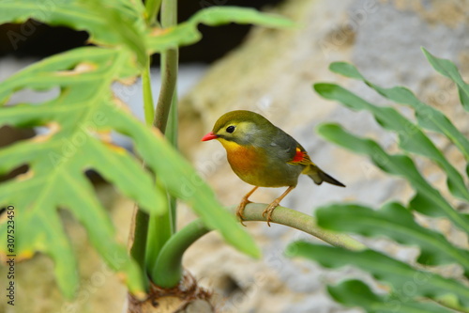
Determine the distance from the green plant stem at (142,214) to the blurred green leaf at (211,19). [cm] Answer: 22.3
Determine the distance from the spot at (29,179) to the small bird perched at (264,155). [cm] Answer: 30.9
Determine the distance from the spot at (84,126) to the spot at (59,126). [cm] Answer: 1.6
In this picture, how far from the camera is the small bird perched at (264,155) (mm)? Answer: 893
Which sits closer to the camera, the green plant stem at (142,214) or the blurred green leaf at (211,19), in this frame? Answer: blurred green leaf
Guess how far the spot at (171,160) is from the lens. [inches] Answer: 24.2
